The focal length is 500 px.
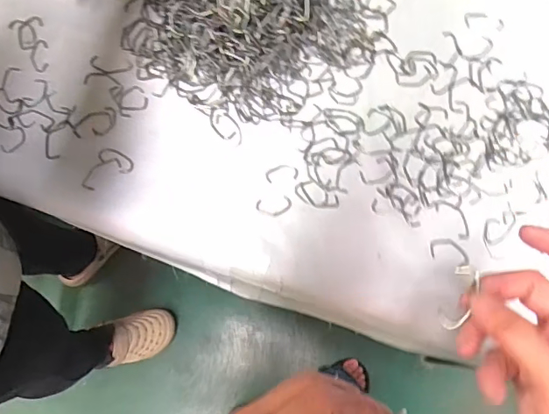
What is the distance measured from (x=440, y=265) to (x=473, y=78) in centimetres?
19.5

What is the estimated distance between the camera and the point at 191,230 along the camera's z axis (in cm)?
46.2

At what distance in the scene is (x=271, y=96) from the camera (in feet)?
1.611

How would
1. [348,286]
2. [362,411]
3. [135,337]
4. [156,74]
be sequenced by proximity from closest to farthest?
[362,411]
[348,286]
[156,74]
[135,337]

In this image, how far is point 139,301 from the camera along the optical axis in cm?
121.8

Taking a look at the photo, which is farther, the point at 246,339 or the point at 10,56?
the point at 246,339

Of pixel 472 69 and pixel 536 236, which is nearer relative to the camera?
pixel 536 236

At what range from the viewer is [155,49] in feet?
1.641

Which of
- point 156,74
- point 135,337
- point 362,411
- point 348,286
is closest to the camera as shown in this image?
point 362,411

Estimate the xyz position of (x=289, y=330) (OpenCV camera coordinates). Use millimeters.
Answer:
(36, 294, 1196)

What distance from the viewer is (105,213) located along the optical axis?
0.457m

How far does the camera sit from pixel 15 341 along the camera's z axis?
60.5 centimetres

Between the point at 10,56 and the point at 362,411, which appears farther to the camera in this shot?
the point at 10,56

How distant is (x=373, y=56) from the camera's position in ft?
1.658

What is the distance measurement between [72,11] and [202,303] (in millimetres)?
806

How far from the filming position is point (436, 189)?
47.1 cm

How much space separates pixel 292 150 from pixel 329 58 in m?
0.105

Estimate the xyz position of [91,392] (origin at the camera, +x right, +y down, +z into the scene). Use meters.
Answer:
(-0.418, 0.423, 1.141)

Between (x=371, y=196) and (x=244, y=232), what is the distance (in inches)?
4.85

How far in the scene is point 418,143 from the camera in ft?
1.586

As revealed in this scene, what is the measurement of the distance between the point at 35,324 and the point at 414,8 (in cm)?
60.3

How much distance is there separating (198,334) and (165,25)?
844mm

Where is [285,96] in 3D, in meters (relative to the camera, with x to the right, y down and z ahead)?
(0.010, -0.109, 0.492)
